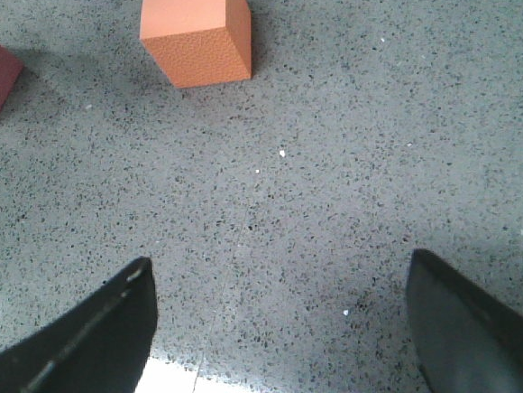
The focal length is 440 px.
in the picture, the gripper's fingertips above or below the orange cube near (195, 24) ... Below
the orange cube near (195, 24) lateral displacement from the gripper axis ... Left 59mm
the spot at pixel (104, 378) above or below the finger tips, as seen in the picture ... Below
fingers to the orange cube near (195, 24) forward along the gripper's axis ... 201mm
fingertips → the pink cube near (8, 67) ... 360mm
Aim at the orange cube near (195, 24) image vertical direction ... Up
